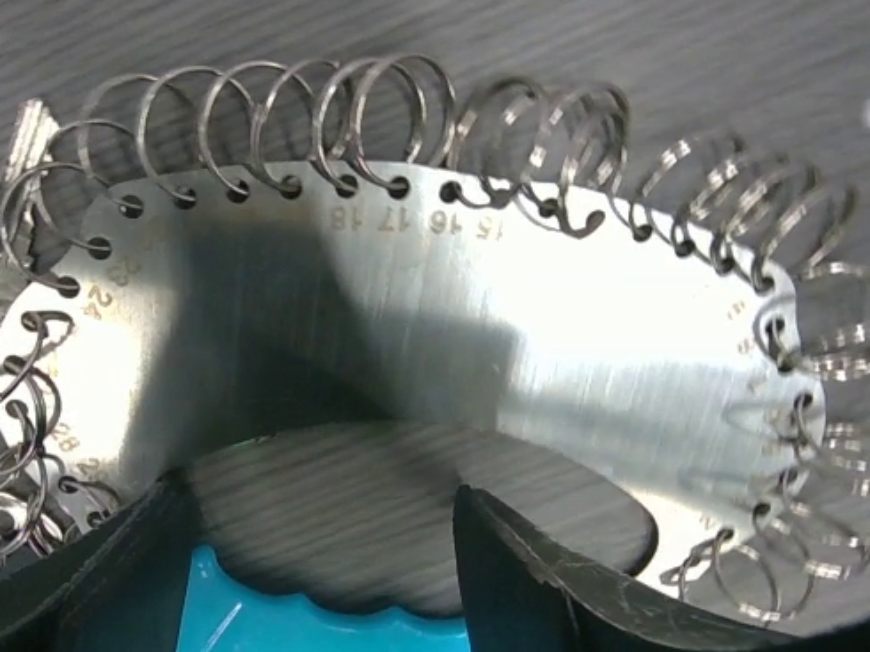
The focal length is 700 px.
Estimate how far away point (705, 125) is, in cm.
12.9
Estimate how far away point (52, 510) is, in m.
0.149
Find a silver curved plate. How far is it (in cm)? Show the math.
Location: (602, 349)
Edges: (29, 286), (784, 418)
Apparent span = √((784 - 29)² + (418 - 286)²) = 766 px
Real span ≈ 15.9 cm
Distance = focal length · real span / apparent span = 700 · 15.9 / 766 = 14.5 cm
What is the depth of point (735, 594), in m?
0.167
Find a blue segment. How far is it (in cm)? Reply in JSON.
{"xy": [247, 640], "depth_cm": 15.9}
